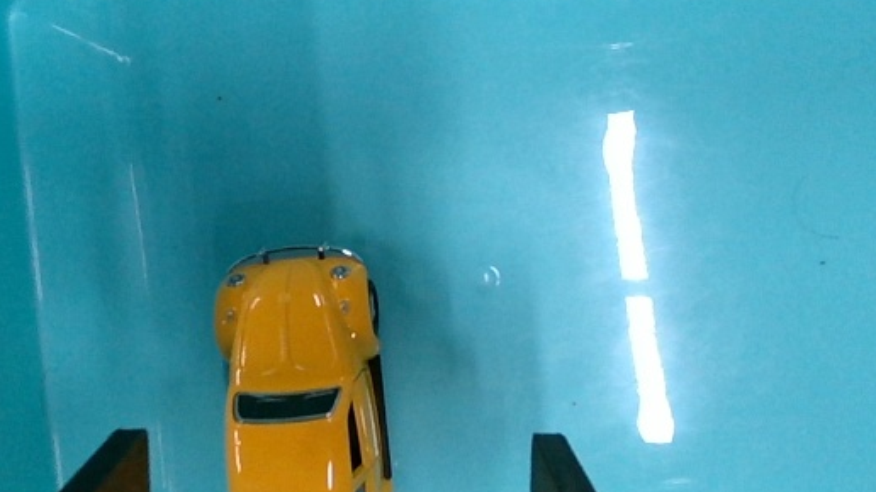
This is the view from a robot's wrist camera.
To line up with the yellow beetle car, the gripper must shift left.
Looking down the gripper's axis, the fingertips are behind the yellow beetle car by 0.013 m.
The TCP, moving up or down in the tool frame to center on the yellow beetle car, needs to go 0.032 m up.
